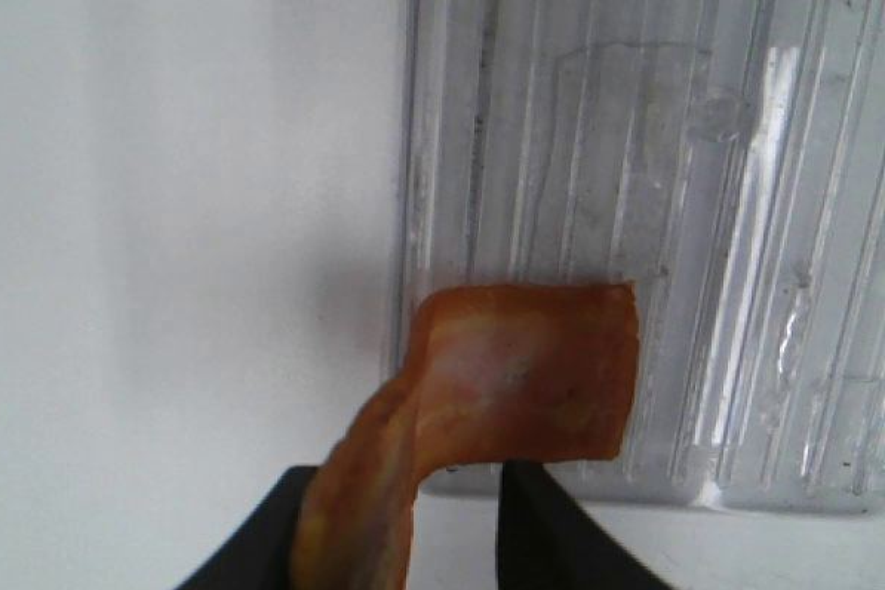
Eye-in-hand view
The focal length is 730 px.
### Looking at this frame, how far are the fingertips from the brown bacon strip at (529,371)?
Something like 0.057 metres.

